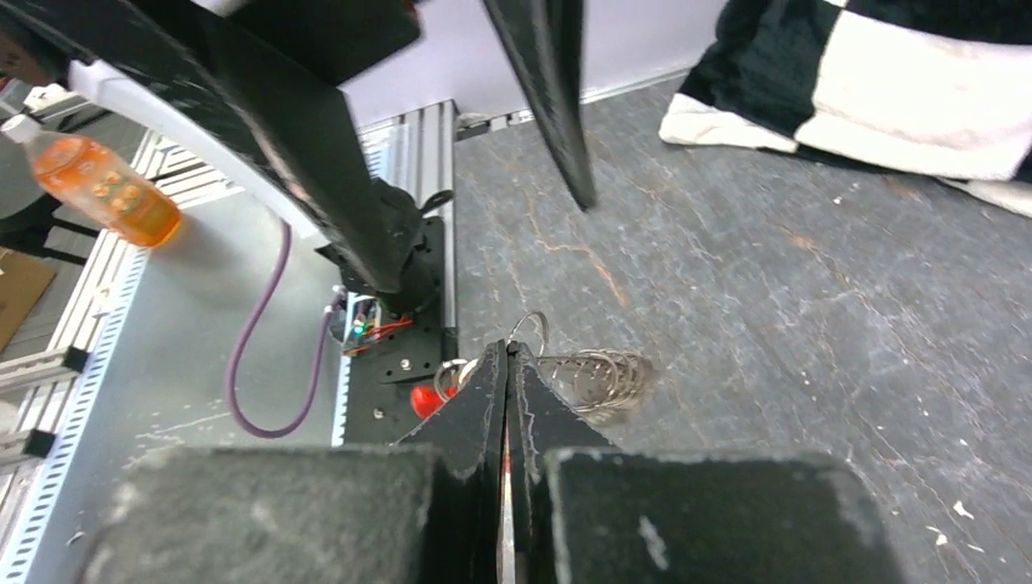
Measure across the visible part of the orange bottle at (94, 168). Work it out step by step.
Physical span ≈ 8.3 cm
Edge pixels: (71, 204), (108, 149)
Apparent span = √((108 - 71)² + (204 - 149)²) = 66 px
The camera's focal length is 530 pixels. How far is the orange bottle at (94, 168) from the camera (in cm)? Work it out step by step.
Depth = focal length · physical span / apparent span = 530 · 8.3 / 66 = 66.7 cm
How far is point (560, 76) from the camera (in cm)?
13.0
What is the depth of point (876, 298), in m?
0.428
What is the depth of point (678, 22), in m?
0.657
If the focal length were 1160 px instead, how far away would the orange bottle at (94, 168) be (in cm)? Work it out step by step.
Depth = focal length · physical span / apparent span = 1160 · 8.3 / 66 = 145.9 cm
